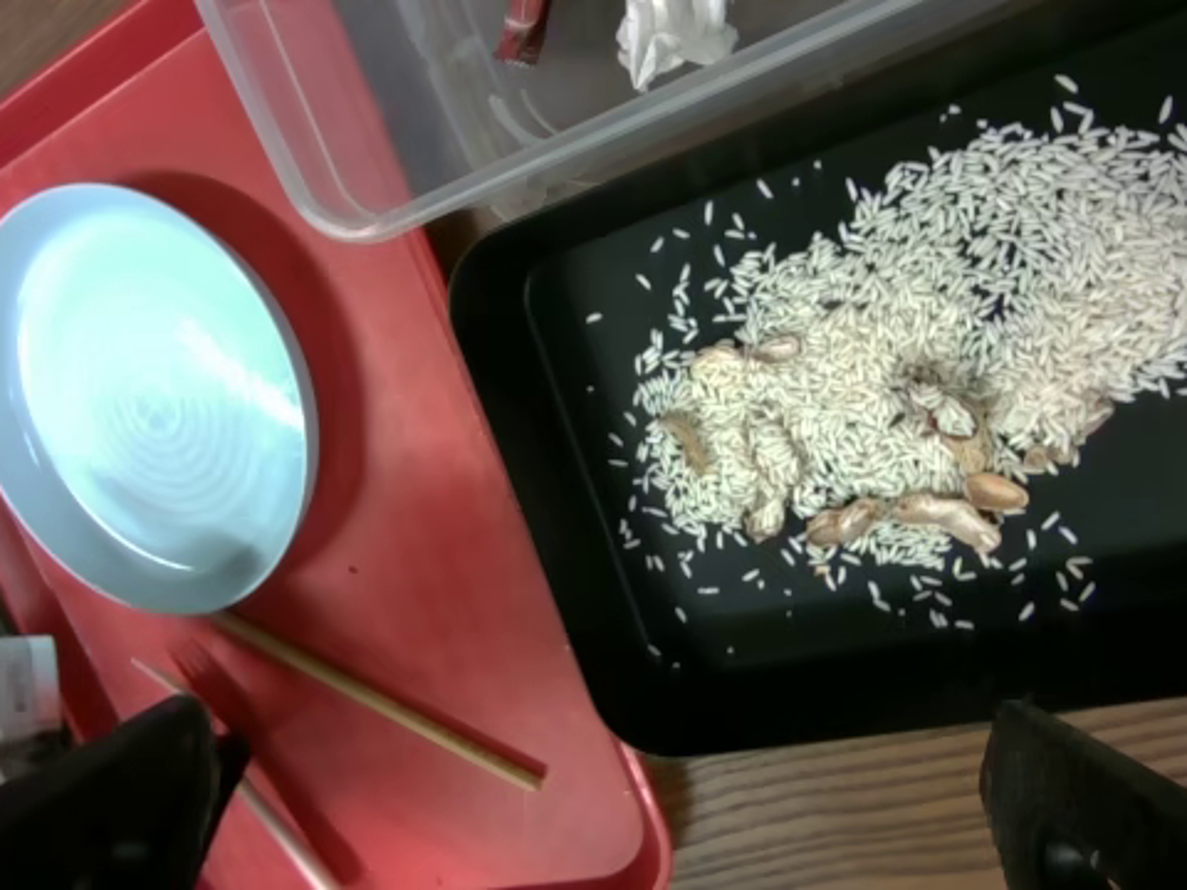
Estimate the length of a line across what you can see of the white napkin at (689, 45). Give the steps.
Real span ≈ 3.4 cm
Edges: (619, 45), (733, 45)
Span in the image = 733 − 619 = 114 px
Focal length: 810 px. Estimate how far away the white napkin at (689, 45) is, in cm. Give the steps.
Distance = focal length × real span / span in the image = 810 × 3.4 / 114 = 24.2 cm
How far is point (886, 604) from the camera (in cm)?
27.8
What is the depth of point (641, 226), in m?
0.269
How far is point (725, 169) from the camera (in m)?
0.252
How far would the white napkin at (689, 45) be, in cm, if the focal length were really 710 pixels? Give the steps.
Distance = focal length × real span / span in the image = 710 × 3.4 / 114 = 21.2 cm
